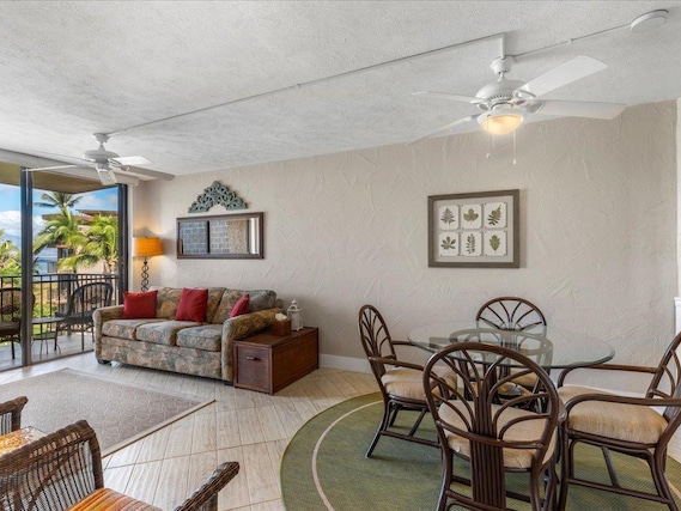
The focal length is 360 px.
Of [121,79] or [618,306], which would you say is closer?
[121,79]

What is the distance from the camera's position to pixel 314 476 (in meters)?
2.16

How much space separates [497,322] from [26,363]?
5381 millimetres

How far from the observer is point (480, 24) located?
1.88 metres

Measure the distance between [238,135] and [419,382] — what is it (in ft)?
9.32

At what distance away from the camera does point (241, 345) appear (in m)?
3.55

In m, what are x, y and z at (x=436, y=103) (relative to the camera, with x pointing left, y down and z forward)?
(-0.77, -1.23, 2.90)

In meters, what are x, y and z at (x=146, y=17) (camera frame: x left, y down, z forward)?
(0.98, -1.20, 1.78)

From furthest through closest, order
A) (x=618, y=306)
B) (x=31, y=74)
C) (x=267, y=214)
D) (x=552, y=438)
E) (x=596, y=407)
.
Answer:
(x=267, y=214), (x=618, y=306), (x=31, y=74), (x=596, y=407), (x=552, y=438)

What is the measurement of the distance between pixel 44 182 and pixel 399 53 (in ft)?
15.8

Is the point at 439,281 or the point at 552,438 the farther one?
the point at 439,281

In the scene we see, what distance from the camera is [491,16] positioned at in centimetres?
181

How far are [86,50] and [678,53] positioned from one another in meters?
3.55

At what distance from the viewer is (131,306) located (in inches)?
177

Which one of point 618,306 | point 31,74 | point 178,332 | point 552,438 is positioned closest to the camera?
point 552,438

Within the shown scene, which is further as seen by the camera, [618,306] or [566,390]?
[618,306]

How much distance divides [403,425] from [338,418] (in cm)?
53

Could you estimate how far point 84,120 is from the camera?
3.11 m

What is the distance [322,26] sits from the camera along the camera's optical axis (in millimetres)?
1895

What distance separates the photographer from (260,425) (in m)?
2.80

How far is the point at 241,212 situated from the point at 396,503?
3.79 meters

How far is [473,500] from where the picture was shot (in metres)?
1.59

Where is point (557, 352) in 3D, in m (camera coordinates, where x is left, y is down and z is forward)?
(-1.32, 0.59, 2.19)
